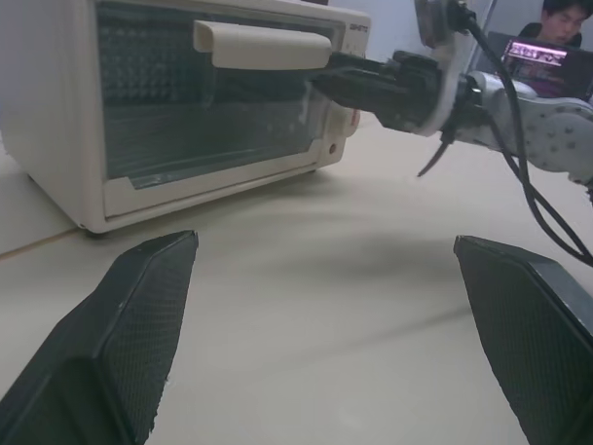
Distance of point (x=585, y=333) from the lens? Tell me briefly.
Point (x=585, y=333) is at a depth of 2.3 in.
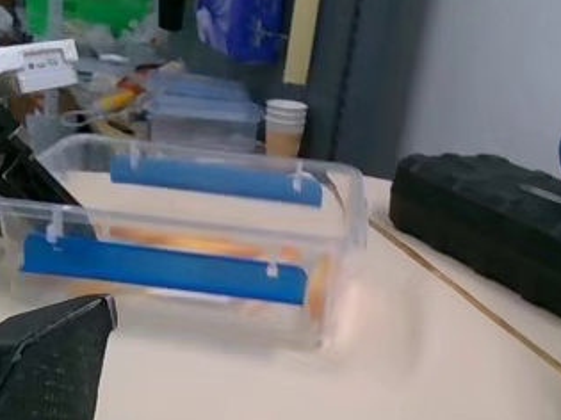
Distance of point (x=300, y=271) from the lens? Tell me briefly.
Point (x=300, y=271) is at a depth of 14.1 in.
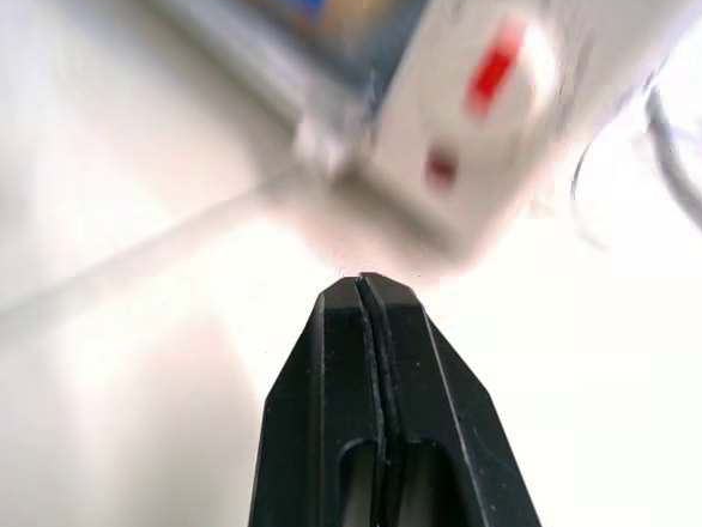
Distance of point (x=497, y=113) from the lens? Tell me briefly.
Point (x=497, y=113) is at a depth of 5.4 in.
